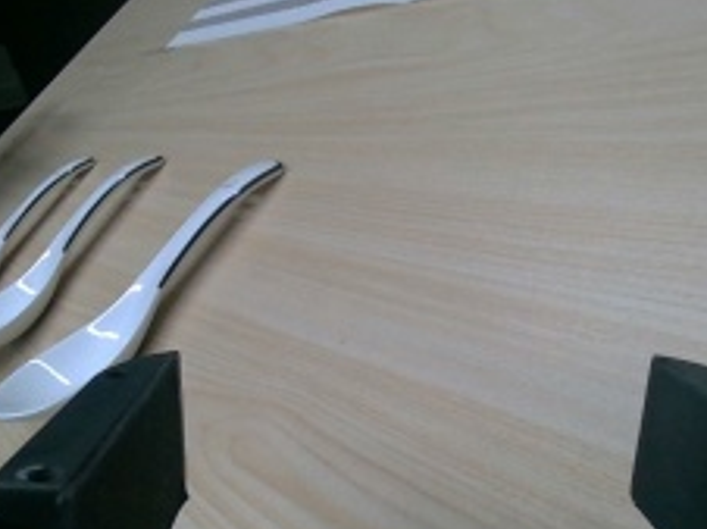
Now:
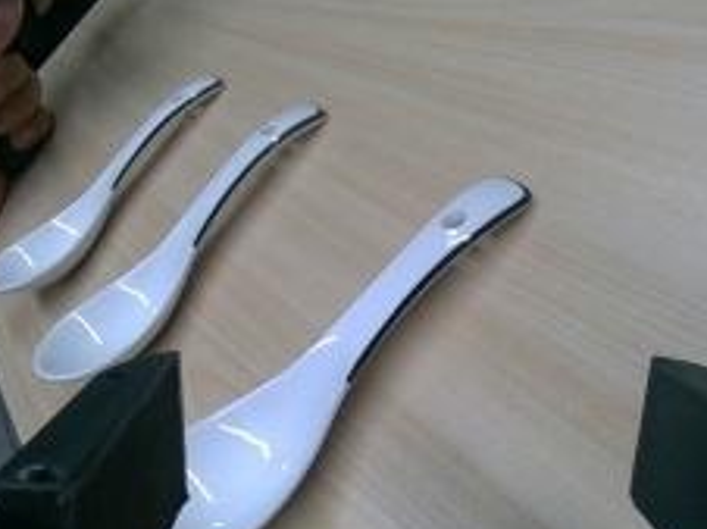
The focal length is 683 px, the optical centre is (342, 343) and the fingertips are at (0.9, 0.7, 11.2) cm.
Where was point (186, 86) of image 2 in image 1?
[64, 166]
